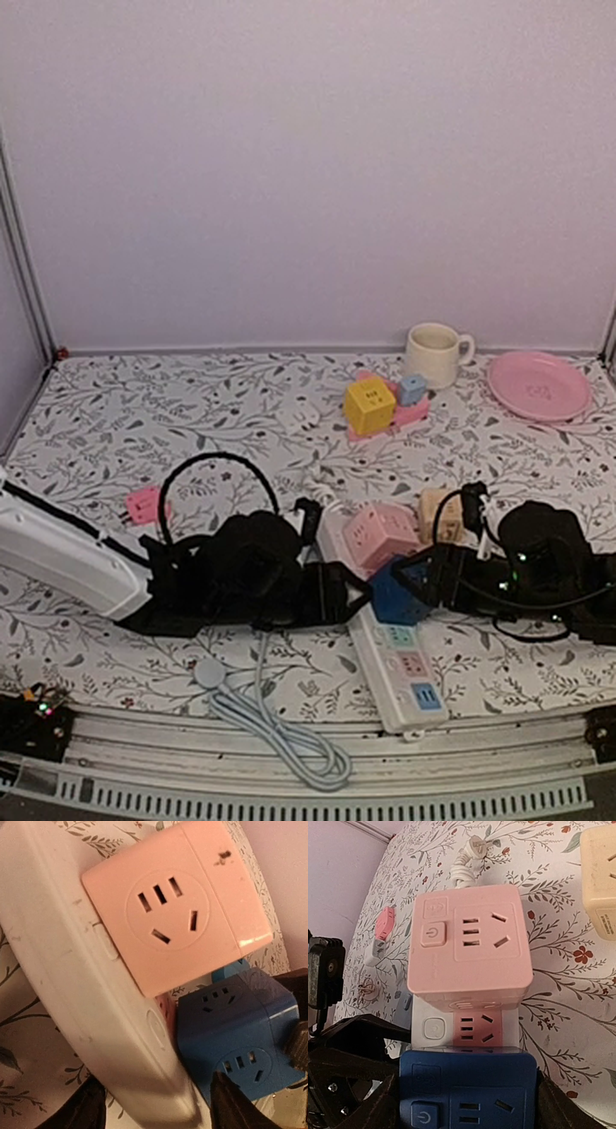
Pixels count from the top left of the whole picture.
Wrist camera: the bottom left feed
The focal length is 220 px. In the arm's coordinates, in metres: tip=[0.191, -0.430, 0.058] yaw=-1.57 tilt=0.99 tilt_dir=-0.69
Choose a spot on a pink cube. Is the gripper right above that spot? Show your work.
Pink cube: pixel (173, 904)
Where the gripper would land: (158, 1082)
Error right in the picture ~ -0.022 m (measured in the arm's xy plane; from this camera angle, the point appears right of the landing spot)
Error up in the picture ~ 0.068 m
Picture right, in the arm's axes = (cos(yaw), sin(yaw)) = (cos(-1.57), sin(-1.57)) = (0.001, -1.000)
Picture up, in the arm's axes = (-sin(yaw), cos(yaw)) = (1.000, 0.001)
Move = error right * picture right + error up * picture up = -0.022 * (0.001, -1.000) + 0.068 * (1.000, 0.001) = (0.068, 0.022) m
Goal = tip + move = (0.191, -0.430) + (0.068, 0.022) = (0.259, -0.408) m
Length of the move = sqrt(0.068**2 + 0.022**2) = 0.071 m
Lined up (within 0.02 m)? 0.071 >= 0.02, so no
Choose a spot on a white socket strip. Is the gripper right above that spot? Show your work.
White socket strip: pixel (51, 962)
Where the gripper would land: (158, 1082)
Error right in the picture ~ -0.054 m
Error up in the picture ~ 0.046 m
Picture right, in the arm's axes = (cos(yaw), sin(yaw)) = (cos(-1.57), sin(-1.57)) = (0.001, -1.000)
Picture up, in the arm's axes = (-sin(yaw), cos(yaw)) = (1.000, 0.001)
Move = error right * picture right + error up * picture up = -0.054 * (0.001, -1.000) + 0.046 * (1.000, 0.001) = (0.046, 0.054) m
Goal = tip + move = (0.191, -0.430) + (0.046, 0.054) = (0.237, -0.376) m
Length of the move = sqrt(0.046**2 + 0.054**2) = 0.071 m
Lined up (within 0.02 m)? 0.071 >= 0.02, so no
